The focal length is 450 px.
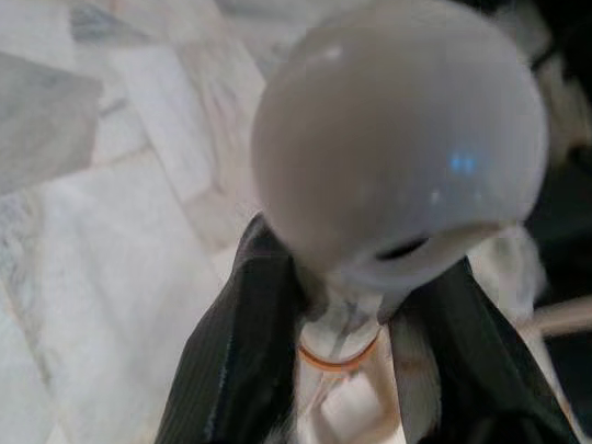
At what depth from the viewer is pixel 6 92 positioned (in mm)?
851

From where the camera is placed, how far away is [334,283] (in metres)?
0.07

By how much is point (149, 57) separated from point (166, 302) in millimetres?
529

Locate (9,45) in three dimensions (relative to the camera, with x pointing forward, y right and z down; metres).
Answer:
(0.879, -0.552, -0.340)

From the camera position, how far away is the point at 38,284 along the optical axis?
2.447 ft

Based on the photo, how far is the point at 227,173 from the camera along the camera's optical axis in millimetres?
937

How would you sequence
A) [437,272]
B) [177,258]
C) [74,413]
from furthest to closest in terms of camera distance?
[177,258] → [74,413] → [437,272]

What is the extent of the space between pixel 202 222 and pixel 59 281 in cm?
26.4

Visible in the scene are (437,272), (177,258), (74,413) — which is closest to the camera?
(437,272)

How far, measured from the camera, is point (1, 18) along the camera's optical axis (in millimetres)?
891

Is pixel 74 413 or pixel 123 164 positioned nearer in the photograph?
pixel 74 413

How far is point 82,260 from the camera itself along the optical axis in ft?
2.58

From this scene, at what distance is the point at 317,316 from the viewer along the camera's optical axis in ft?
0.27

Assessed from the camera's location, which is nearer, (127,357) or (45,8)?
(127,357)

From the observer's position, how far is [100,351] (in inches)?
29.03

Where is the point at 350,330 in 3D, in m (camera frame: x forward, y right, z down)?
(0.086, 0.011, 0.021)

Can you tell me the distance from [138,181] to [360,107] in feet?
2.82

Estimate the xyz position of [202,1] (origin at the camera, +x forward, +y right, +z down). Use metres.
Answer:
(1.079, -0.224, -0.529)

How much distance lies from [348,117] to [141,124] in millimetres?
917

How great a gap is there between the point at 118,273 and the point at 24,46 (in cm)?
49.3

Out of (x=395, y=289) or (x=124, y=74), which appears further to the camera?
(x=124, y=74)

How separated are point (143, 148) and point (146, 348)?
15.15 inches

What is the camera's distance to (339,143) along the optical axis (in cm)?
7.2
